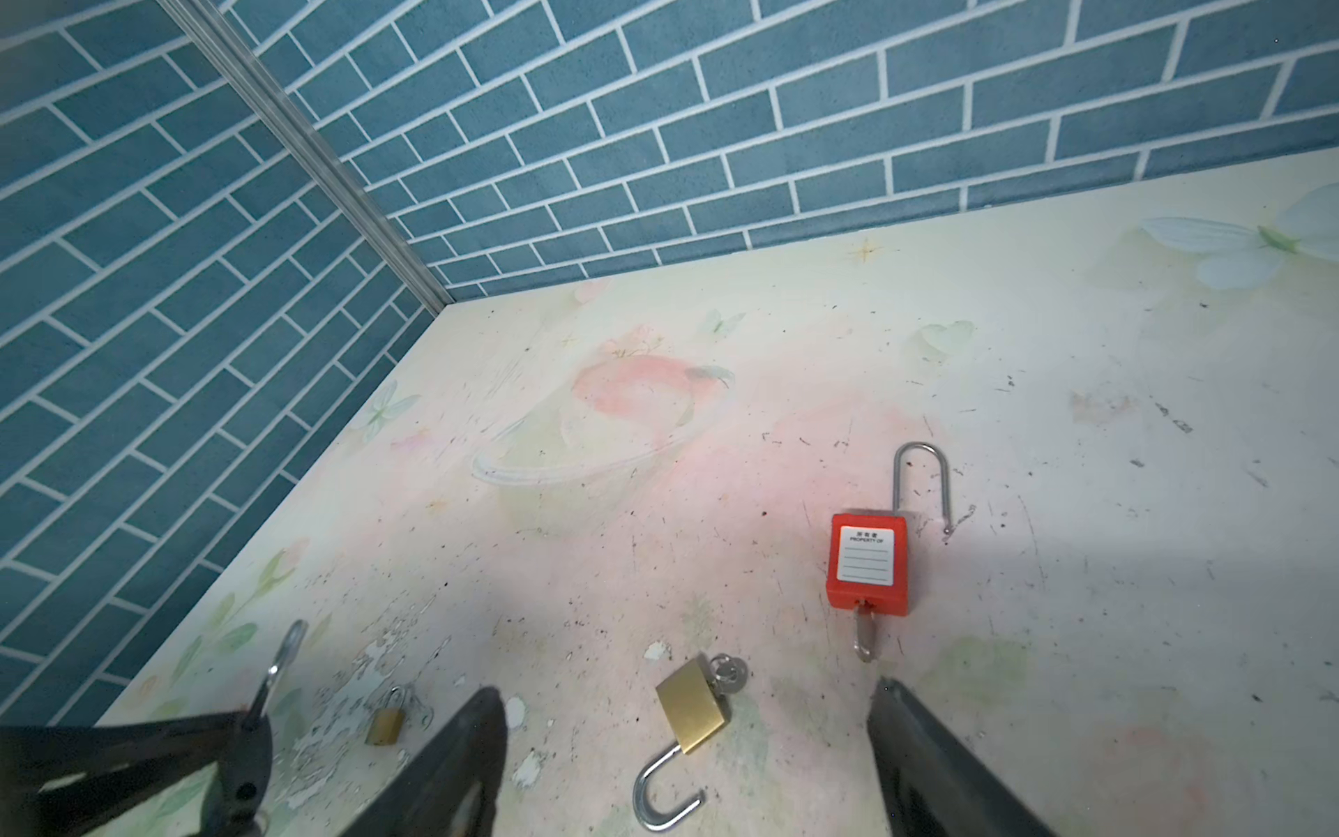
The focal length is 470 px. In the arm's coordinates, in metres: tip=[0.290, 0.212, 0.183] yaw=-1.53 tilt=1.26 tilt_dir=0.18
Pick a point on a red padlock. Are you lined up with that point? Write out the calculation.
Red padlock: pixel (869, 562)
Going straight down, the gripper lands at: (829, 825)
Error right in the picture ~ 0.047 m
Error up in the picture ~ 0.098 m
Picture right, in the arm's axes = (cos(yaw), sin(yaw)) = (cos(-1.53), sin(-1.53)) = (0.041, -0.999)
Picture up, in the arm's axes = (-sin(yaw), cos(yaw)) = (0.999, 0.041)
Move = error right * picture right + error up * picture up = 0.047 * (0.041, -0.999) + 0.098 * (0.999, 0.041) = (0.100, -0.043) m
Target = tip + move = (0.290, 0.212) + (0.100, -0.043) = (0.390, 0.169) m
Distance to move = sqrt(0.100**2 + (-0.043)**2) = 0.109 m
Lined up (within 0.02 m)? 0.109 >= 0.02, so no
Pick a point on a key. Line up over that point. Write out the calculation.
Key: pixel (727, 672)
Going straight down, the gripper lands at: (829, 825)
Error right in the picture ~ -0.039 m
Error up in the picture ~ 0.064 m
Picture right, in the arm's axes = (cos(yaw), sin(yaw)) = (cos(-1.53), sin(-1.53)) = (0.041, -0.999)
Picture up, in the arm's axes = (-sin(yaw), cos(yaw)) = (0.999, 0.041)
Move = error right * picture right + error up * picture up = -0.039 * (0.041, -0.999) + 0.064 * (0.999, 0.041) = (0.062, 0.042) m
Target = tip + move = (0.290, 0.212) + (0.062, 0.042) = (0.352, 0.254) m
Distance to move = sqrt(0.062**2 + 0.042**2) = 0.075 m
Already lined up (within 0.02 m)? 0.075 >= 0.02, so no
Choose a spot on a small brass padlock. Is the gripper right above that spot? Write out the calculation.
Small brass padlock: pixel (384, 724)
Going straight down, the gripper lands at: (829, 825)
Error right in the picture ~ -0.283 m
Error up in the picture ~ 0.064 m
Picture right, in the arm's axes = (cos(yaw), sin(yaw)) = (cos(-1.53), sin(-1.53)) = (0.041, -0.999)
Picture up, in the arm's axes = (-sin(yaw), cos(yaw)) = (0.999, 0.041)
Move = error right * picture right + error up * picture up = -0.283 * (0.041, -0.999) + 0.064 * (0.999, 0.041) = (0.052, 0.285) m
Target = tip + move = (0.290, 0.212) + (0.052, 0.285) = (0.342, 0.497) m
Distance to move = sqrt(0.052**2 + 0.285**2) = 0.290 m
Lined up (within 0.02 m)? 0.290 >= 0.02, so no
